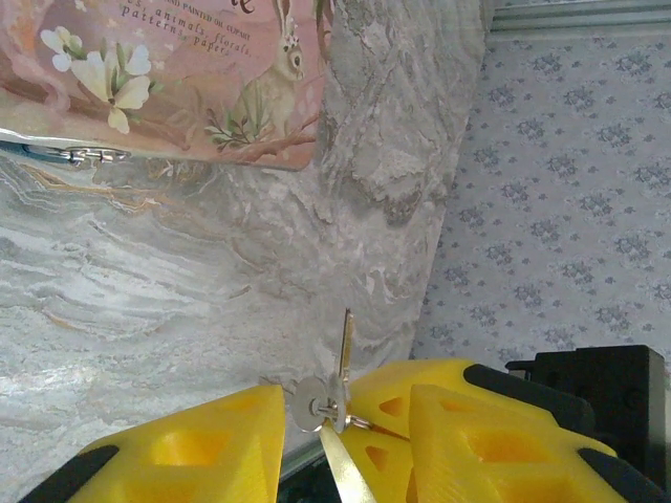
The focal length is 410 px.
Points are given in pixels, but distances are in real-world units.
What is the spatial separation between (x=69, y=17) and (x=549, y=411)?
0.612 ft

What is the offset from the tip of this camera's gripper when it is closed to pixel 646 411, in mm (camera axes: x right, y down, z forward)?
(86, 10, 23)

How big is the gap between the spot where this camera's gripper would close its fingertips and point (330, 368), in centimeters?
43.2

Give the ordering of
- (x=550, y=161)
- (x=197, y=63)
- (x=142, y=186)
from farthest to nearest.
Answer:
(x=550, y=161), (x=142, y=186), (x=197, y=63)

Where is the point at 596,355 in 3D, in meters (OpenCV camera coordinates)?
(0.085, 0.035, 0.136)

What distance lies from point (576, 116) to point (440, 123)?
10.38 inches

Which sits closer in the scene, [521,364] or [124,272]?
[521,364]

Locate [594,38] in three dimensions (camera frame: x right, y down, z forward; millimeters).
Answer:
(431, -363, 689)

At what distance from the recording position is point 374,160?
48.3 centimetres

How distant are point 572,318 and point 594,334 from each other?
0.040 metres

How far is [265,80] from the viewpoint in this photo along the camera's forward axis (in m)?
0.204

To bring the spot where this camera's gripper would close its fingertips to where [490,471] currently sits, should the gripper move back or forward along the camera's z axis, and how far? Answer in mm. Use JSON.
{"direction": "back", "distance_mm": 35}

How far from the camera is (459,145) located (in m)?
0.720

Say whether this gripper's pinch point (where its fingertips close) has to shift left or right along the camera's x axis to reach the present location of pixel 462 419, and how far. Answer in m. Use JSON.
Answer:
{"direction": "right", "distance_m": 0.020}

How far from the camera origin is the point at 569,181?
2.287 ft

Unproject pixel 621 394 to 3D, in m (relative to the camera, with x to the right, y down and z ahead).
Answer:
(0.085, 0.043, 0.123)

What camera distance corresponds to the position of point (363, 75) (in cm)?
42.4

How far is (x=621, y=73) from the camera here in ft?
2.188

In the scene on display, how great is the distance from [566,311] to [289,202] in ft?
1.800

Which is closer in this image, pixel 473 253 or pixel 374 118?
pixel 374 118

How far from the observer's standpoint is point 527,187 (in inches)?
28.74

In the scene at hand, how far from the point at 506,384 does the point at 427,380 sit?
0.073ft

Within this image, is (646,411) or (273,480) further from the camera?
(646,411)

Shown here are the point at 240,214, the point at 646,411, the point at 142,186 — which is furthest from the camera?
the point at 240,214

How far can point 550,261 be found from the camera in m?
0.704

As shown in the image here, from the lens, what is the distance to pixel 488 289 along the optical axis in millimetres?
754
